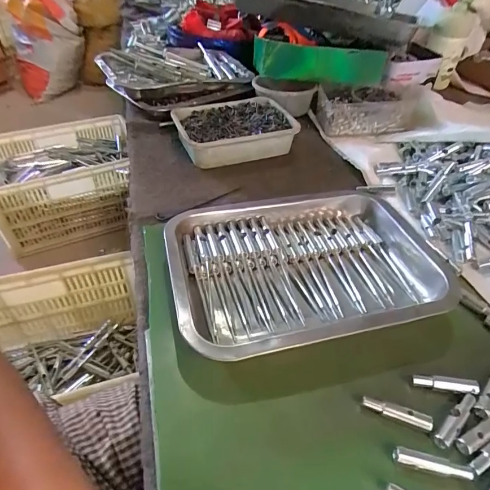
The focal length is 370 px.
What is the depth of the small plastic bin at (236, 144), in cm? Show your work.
Endpoints: (180, 141), (299, 123)
Physical span ≈ 19.1 cm
Apparent span = sqrt((299 - 180)^2 + (141 - 123)^2) = 120 px
Depth = focal length * physical span / apparent span = 370 * 19.1 / 120 = 58.9 cm
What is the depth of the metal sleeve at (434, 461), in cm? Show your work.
Endpoints: (392, 453), (475, 476)
Physical span ≈ 6.1 cm
Apparent span = sqrt((475 - 392)^2 + (476 - 453)^2) = 86 px
Depth = focal length * physical span / apparent span = 370 * 6.1 / 86 = 26.2 cm
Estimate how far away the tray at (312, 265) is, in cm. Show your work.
Endpoints: (174, 310), (449, 265)
Physical span ≈ 28.4 cm
Apparent span = sqrt((449 - 174)^2 + (310 - 265)^2) = 279 px
Depth = focal length * physical span / apparent span = 370 * 28.4 / 279 = 37.7 cm
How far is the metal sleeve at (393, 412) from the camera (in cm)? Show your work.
Endpoints: (362, 398), (433, 426)
Physical span ≈ 5.9 cm
Apparent span = sqrt((433 - 362)^2 + (426 - 398)^2) = 76 px
Depth = focal length * physical span / apparent span = 370 * 5.9 / 76 = 28.7 cm
